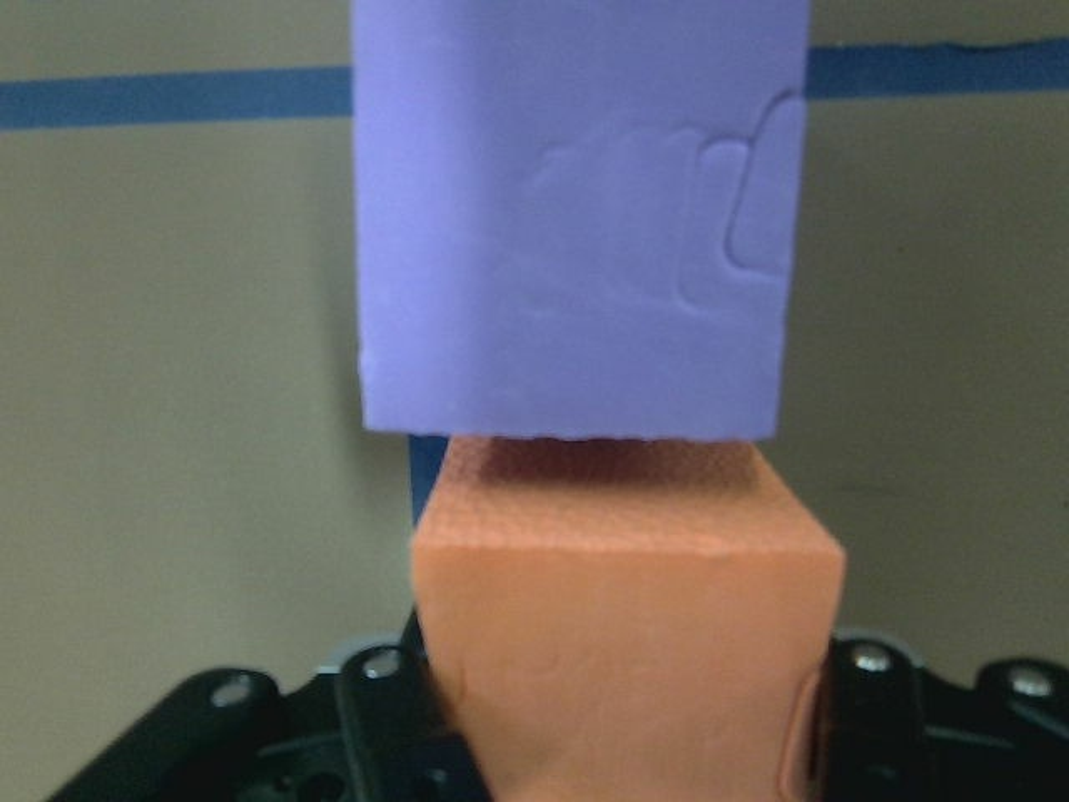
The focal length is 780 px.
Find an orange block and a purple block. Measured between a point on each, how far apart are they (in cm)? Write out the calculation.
Orange block: pixel (627, 644), depth ≈ 10.3 cm
Purple block: pixel (577, 218), depth ≈ 9.8 cm
Offset in the image plane ≈ 5.5 cm
Depth offset = 10.3 - 9.8 = 0.5 cm
Distance = √(offset in the image plane² + depth offset²) = √(5.5² + 0.5²) = 5.5 cm
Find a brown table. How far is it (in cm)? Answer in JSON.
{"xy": [184, 418], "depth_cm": 17.5}
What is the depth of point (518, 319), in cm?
10.2
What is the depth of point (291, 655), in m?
0.185
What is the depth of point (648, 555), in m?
0.100
